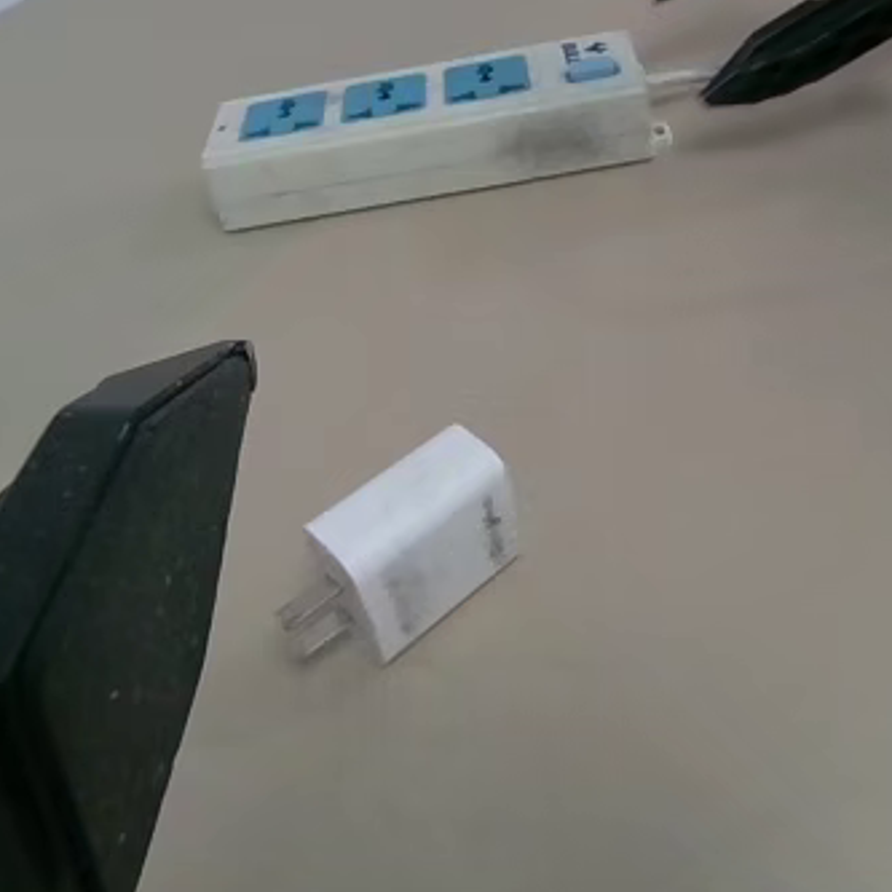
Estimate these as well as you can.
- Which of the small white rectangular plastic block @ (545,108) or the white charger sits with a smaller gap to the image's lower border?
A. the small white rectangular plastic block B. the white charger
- B
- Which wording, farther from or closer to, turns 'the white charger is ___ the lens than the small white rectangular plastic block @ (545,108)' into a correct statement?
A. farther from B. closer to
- B
